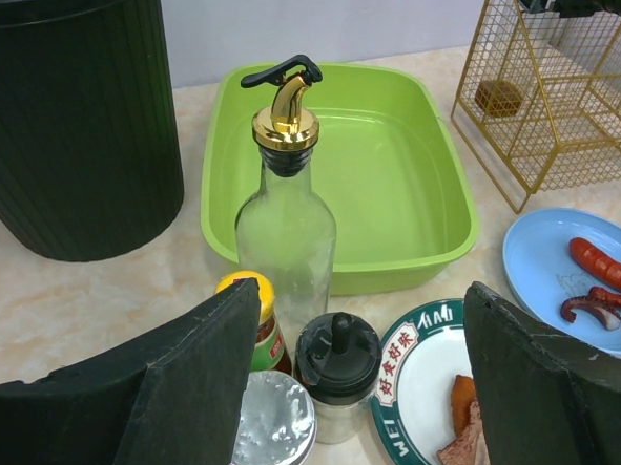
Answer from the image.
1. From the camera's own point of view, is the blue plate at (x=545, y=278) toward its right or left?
right
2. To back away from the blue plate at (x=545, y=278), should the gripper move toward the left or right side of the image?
left
